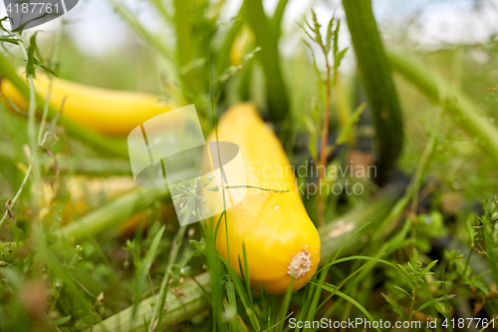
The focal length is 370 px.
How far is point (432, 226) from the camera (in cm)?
39.0
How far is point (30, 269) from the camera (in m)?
0.284
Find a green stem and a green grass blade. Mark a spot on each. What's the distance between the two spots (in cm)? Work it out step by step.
Green stem: pixel (165, 280), depth ≈ 29.2 cm
Green grass blade: pixel (145, 270), depth ≈ 25.8 cm
Gap in the image plane ≈ 1.9 cm
Depth gap = 29.2 - 25.8 = 3.4 cm
Straight-line distance = √(gap in the image plane² + depth gap²) = √(1.9² + 3.4²) = 3.9 cm
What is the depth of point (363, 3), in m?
0.342
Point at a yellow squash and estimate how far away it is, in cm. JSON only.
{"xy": [266, 209], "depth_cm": 28.8}
